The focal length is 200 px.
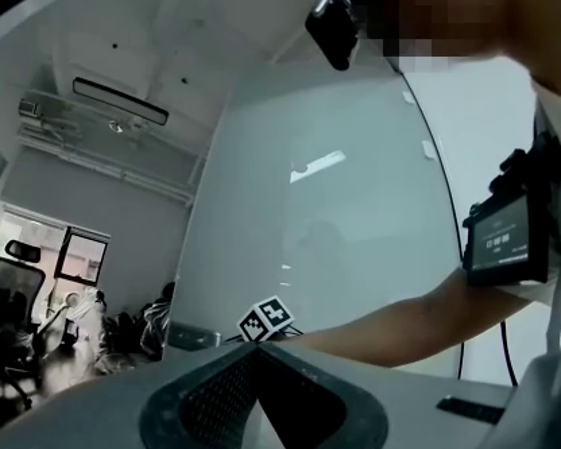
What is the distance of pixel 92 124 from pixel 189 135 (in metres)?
1.770

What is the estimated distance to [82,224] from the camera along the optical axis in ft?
7.843

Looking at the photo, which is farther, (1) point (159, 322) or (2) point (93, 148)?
(2) point (93, 148)

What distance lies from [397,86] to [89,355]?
304.0cm

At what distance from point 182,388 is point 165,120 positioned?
8.537ft

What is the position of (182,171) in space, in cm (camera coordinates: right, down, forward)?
(-177.7, -101.3, 347.0)

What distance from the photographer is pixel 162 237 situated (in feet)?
10.465

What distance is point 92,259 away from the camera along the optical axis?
7.962 feet

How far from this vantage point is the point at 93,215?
2532 millimetres

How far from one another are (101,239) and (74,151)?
163.2 cm

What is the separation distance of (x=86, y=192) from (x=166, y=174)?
143.5cm

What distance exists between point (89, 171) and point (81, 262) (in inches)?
61.82

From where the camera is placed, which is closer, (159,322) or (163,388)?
(163,388)

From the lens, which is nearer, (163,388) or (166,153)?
(163,388)

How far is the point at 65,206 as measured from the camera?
224.6cm

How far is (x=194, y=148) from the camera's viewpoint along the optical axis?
3391mm

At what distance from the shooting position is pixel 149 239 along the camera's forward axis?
9.950 feet

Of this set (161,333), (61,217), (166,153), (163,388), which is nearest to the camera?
(163,388)

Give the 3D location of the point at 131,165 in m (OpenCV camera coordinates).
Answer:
(-2.509, -1.094, 2.910)

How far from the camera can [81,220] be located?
94.02 inches

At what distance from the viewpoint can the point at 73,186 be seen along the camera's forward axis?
2.375m

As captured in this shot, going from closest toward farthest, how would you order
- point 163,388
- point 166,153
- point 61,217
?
point 163,388 < point 61,217 < point 166,153

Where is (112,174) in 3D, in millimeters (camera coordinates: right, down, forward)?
(-2808, -936, 2760)
